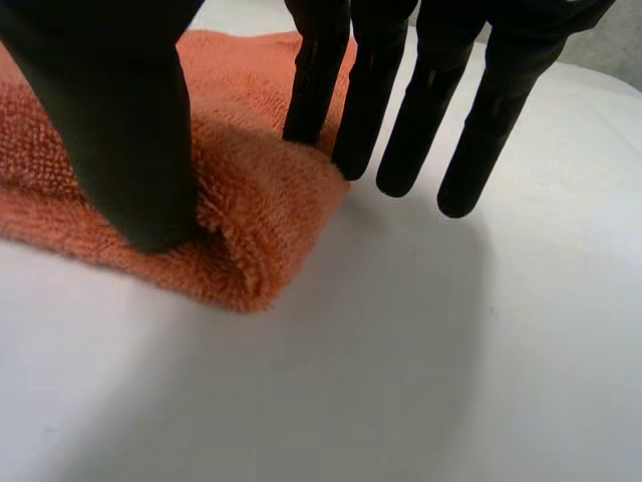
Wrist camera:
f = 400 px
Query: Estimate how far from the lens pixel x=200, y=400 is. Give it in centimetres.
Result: Pixel x=200, y=400 sits about 10.0 cm away.
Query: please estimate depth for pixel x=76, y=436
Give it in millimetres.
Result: Maybe 90 mm.
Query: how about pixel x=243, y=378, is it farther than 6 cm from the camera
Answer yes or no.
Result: yes
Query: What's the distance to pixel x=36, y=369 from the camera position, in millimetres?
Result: About 99 mm from the camera.
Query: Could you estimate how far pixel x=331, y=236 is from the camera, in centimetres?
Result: Somewhere near 15.3 cm.
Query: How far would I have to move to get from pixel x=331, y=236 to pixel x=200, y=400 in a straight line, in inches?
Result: It's about 3.0 in.
